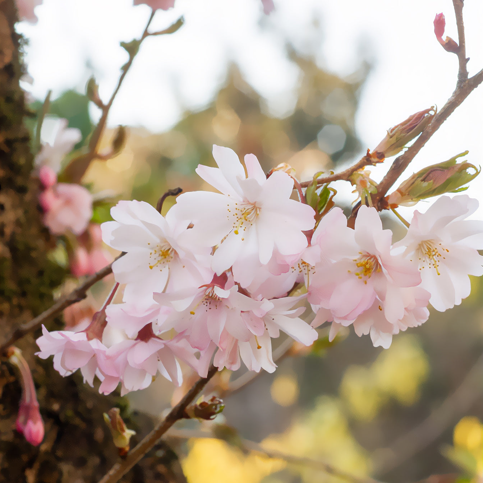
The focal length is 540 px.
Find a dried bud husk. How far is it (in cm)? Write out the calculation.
Pixel: (435, 182)
Edges: (387, 200), (475, 166)
Span in pixels = √((475 - 387)² + (200 - 166)²) = 94 px
Actual span ≈ 2.5 cm
Depth = focal length × actual span / span in pixels = 540 × 2.5 / 94 = 14.4 cm
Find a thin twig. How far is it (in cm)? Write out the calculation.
Pixel: (344, 173)
Edges: (303, 187), (379, 159)
Span in pixels = √((379 - 303)² + (187 - 159)²) = 81 px
Actual span ≈ 2.3 cm
Depth = focal length × actual span / span in pixels = 540 × 2.3 / 81 = 15.3 cm
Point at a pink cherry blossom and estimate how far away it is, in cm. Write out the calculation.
Pixel: (245, 214)
Edges: (196, 171), (302, 248)
Span in pixels = √((302 - 196)² + (248 - 171)²) = 131 px
Actual span ≈ 3.4 cm
Depth = focal length × actual span / span in pixels = 540 × 3.4 / 131 = 14.0 cm
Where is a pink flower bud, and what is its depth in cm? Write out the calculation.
Pixel: (27, 401)
Edges: (16, 348), (35, 445)
Span in pixels = √((35 - 16)² + (445 - 348)²) = 99 px
Actual span ≈ 3.6 cm
Depth = focal length × actual span / span in pixels = 540 × 3.6 / 99 = 19.6 cm
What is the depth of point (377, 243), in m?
0.14
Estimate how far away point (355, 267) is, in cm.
14.3
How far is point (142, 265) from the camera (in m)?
0.15
